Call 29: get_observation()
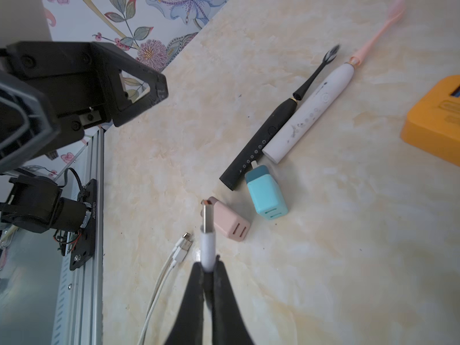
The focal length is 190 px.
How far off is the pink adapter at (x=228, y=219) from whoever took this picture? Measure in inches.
Roughly 8.0in

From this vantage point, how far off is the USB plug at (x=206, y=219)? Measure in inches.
Roughly 3.5in

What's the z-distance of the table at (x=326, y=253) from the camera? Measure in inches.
Roughly 7.6in

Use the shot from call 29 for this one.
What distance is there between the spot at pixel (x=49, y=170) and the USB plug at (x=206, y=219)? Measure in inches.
Roughly 31.6in

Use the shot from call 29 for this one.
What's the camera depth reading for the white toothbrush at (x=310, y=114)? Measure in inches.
Roughly 9.1in

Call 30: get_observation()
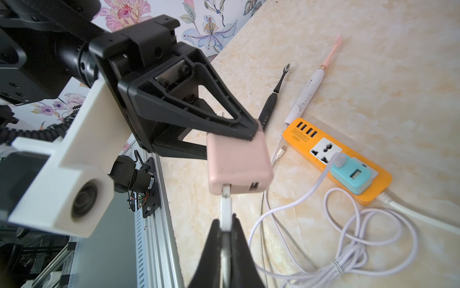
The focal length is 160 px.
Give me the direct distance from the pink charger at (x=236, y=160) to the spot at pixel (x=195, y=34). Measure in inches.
Roughly 27.4in

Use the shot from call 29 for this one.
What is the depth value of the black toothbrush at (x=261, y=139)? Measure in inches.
Roughly 9.7in

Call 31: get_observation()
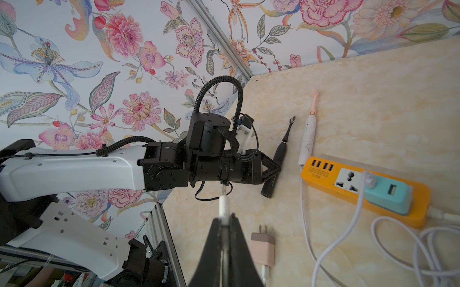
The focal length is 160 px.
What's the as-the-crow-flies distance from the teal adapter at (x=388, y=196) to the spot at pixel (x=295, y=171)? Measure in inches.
Roughly 7.0in

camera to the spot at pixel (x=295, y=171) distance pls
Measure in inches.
Roughly 14.4in

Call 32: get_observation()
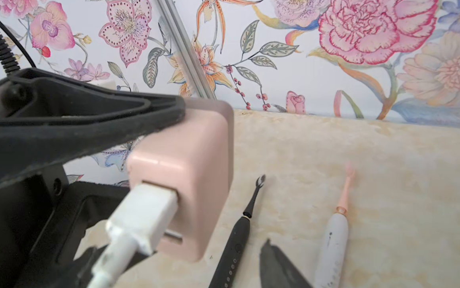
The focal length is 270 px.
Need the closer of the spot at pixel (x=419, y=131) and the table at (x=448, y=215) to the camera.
The table at (x=448, y=215)

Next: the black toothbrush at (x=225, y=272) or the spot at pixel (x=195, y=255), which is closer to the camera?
The spot at pixel (x=195, y=255)

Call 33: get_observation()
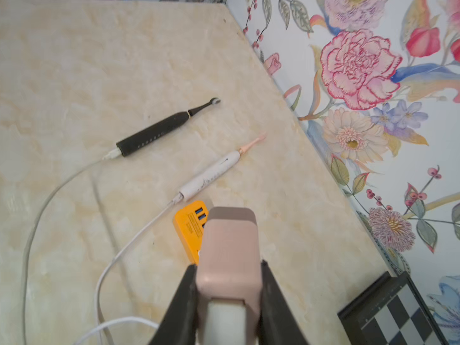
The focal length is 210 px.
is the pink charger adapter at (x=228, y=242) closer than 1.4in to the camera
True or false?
False

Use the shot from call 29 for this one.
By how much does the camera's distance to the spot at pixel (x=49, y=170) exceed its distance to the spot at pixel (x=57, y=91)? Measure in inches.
Roughly 18.9in

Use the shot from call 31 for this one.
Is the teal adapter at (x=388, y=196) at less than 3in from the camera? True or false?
False

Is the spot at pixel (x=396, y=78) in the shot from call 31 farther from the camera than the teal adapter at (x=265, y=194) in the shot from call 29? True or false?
True

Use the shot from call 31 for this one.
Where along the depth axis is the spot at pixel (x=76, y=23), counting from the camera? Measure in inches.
Roughly 20.3in

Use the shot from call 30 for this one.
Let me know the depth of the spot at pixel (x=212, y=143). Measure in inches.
Roughly 4.1in

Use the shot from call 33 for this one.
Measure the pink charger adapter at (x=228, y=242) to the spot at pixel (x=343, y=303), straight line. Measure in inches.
Roughly 16.0in

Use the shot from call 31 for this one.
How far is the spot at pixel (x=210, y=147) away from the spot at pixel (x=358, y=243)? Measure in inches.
Roughly 10.1in

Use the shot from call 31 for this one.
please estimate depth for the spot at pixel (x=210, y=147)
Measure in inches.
Roughly 10.0in

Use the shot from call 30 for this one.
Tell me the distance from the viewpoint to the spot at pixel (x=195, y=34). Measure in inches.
Roughly 25.6in

